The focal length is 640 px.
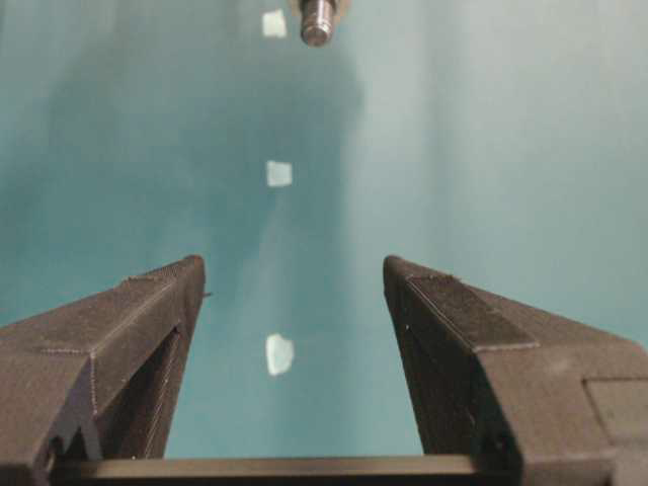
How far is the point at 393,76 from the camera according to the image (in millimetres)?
310

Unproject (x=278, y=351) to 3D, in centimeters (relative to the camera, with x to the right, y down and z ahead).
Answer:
(-1.4, 4.8, 27.3)

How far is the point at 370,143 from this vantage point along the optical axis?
11.81 inches

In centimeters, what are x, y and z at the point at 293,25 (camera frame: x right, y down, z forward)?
(-0.9, -10.5, 31.7)

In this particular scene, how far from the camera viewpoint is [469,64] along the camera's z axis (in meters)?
0.313

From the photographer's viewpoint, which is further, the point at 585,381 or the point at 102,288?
the point at 102,288

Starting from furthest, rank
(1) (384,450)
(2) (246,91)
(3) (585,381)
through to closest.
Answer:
(2) (246,91), (1) (384,450), (3) (585,381)

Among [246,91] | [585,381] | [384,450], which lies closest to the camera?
[585,381]

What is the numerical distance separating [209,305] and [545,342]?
0.206m

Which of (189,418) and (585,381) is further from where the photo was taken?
(189,418)

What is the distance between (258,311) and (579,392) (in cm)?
21.1

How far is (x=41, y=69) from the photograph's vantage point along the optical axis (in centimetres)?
30.3

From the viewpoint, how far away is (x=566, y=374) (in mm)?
76

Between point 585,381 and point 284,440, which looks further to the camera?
point 284,440

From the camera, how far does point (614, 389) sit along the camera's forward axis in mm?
74

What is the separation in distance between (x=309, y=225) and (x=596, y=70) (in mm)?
163

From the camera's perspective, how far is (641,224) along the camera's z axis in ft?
0.955

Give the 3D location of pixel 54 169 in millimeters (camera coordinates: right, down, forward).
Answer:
(-116, -31, 289)

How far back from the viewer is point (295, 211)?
0.951ft

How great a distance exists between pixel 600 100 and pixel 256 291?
0.189 m

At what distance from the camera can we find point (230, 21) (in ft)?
1.034

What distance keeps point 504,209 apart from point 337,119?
87 millimetres

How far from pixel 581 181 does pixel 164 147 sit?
193mm
